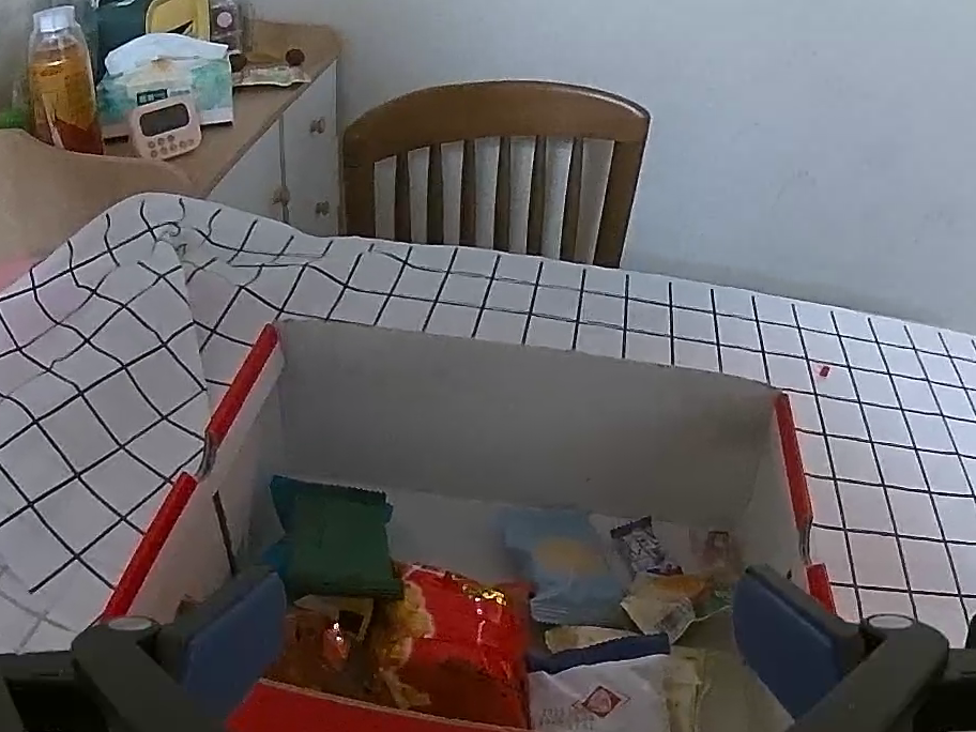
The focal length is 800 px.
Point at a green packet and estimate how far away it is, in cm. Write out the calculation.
Position in the image: (338, 535)
Endpoints: (280, 539), (389, 536)
Span in pixels = √((389 - 280)² + (539 - 536)²) = 109 px
True span ≈ 5.2 cm
Depth = focal length · true span / span in pixels = 800 · 5.2 / 109 = 38.2 cm
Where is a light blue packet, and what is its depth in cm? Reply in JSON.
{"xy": [563, 562], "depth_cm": 41.4}
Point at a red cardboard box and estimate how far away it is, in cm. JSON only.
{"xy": [520, 391], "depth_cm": 43.0}
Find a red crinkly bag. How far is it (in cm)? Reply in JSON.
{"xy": [461, 631], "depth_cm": 32.7}
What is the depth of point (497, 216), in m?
1.16
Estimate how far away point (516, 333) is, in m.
0.62
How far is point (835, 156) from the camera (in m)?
1.24
